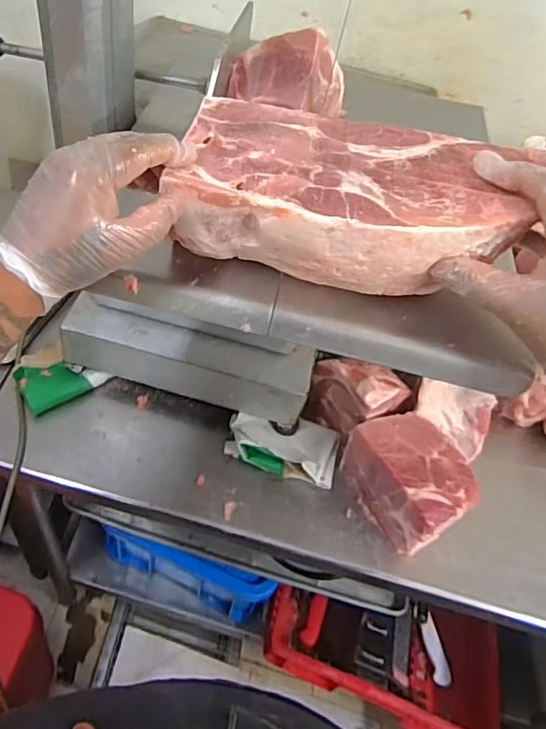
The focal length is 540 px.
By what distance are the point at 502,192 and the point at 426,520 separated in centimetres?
39.5

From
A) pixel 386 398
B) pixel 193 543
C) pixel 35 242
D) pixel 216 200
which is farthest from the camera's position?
pixel 193 543

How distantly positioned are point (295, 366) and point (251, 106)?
0.408 metres

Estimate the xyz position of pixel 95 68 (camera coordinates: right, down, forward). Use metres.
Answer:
(-0.164, -0.277, 0.450)

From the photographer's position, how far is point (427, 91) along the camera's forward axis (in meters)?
0.832

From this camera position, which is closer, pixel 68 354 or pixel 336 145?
pixel 336 145

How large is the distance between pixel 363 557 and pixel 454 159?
1.623 ft

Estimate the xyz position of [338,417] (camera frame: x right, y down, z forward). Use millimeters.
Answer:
(82, 63, 788)

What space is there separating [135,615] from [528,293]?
1.358 m

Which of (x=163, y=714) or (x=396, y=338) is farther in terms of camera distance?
(x=396, y=338)

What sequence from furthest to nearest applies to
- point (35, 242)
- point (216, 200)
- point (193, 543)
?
point (193, 543)
point (216, 200)
point (35, 242)

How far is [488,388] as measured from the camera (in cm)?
44.6

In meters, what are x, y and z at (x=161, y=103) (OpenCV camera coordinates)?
(-0.126, -0.300, 0.570)

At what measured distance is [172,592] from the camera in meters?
1.294

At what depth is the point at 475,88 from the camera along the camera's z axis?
86.0 centimetres

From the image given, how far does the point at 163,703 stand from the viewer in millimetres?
374

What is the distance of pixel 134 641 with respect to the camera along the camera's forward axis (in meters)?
1.415

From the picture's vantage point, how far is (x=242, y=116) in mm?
407

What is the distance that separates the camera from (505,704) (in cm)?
138.2

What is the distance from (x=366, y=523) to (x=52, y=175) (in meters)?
0.588

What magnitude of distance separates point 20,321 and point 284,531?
0.500 meters

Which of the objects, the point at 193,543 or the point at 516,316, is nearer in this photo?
the point at 516,316

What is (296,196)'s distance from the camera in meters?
0.354
